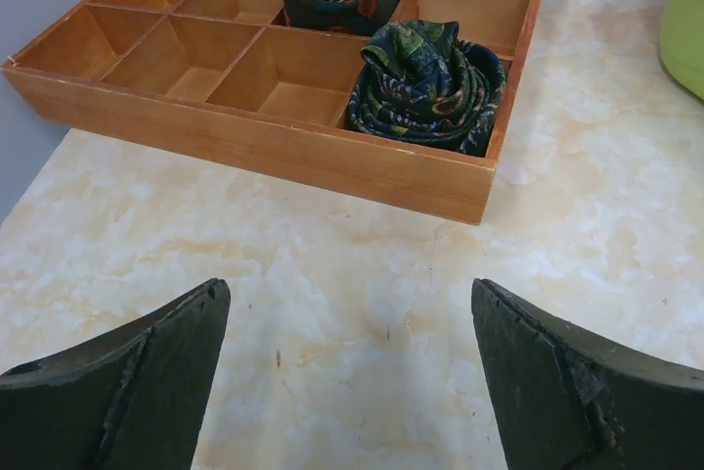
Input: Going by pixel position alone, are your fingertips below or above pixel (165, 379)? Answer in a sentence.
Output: The fingertips appear above pixel (165, 379) in the picture.
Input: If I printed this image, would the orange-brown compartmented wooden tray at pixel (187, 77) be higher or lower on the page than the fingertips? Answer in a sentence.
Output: The orange-brown compartmented wooden tray at pixel (187, 77) is higher in the image.
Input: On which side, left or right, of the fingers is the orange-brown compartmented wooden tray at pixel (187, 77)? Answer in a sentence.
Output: In the photo, the orange-brown compartmented wooden tray at pixel (187, 77) is found to the left of the gripper.
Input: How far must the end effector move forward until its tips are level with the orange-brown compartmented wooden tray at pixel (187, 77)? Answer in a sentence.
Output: The fingertips would come level with the orange-brown compartmented wooden tray at pixel (187, 77) after a forward move of 9.4 in.
